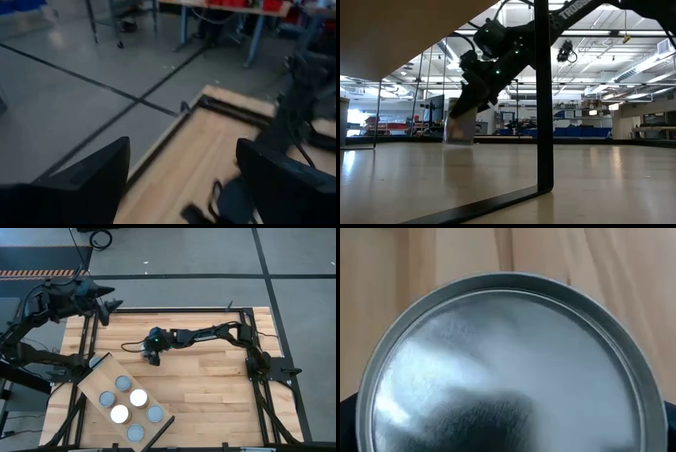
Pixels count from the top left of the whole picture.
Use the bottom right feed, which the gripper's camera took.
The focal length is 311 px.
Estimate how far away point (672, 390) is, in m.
0.183
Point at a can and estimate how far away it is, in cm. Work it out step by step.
Location: (509, 399)
Opposite edges: (361, 386), (656, 386)
Span in pixels = 656 - 361 = 295 px
True span ~ 6.8 cm
Distance from the camera = focal length * true span / span in pixels = 311 * 6.8 / 295 = 7.2 cm
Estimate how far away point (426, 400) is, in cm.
7.1
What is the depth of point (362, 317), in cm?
19.6
